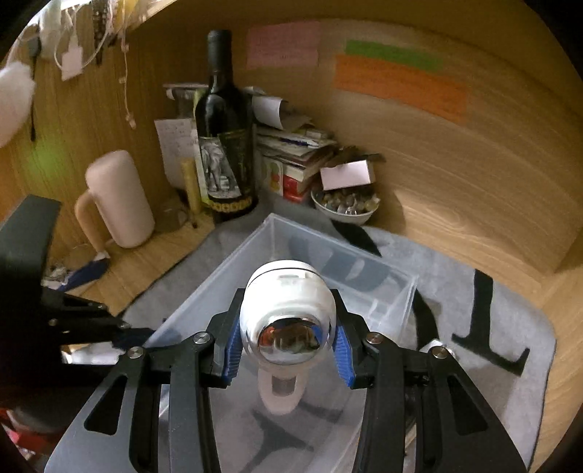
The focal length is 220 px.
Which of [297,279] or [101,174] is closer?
[297,279]

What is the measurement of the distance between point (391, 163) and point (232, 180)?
24.8cm

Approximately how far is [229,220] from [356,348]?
270mm

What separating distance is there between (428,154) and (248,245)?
0.967ft

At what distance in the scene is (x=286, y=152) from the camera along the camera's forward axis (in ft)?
0.919

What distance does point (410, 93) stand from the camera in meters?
0.235

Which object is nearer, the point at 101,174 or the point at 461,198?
the point at 101,174

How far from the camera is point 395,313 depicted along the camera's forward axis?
7.58 inches

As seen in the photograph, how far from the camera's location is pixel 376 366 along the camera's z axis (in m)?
0.062

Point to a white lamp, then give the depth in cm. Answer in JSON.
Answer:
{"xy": [288, 309], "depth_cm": 8.6}

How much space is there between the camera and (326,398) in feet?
0.558

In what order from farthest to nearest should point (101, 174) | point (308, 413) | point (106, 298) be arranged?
1. point (106, 298)
2. point (101, 174)
3. point (308, 413)

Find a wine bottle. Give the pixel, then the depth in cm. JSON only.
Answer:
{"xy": [224, 146], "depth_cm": 24.1}

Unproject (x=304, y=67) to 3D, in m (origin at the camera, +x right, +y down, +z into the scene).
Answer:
(0.031, -0.292, 0.294)

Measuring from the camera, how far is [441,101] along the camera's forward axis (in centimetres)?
21.4

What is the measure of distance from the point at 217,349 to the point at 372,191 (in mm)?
334

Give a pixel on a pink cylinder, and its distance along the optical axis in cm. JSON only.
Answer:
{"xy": [120, 200], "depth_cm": 26.0}

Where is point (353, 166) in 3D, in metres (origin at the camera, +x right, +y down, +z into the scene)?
(0.095, -0.106, 0.294)

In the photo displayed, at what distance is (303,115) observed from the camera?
34.7 cm

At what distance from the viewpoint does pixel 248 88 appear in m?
0.227
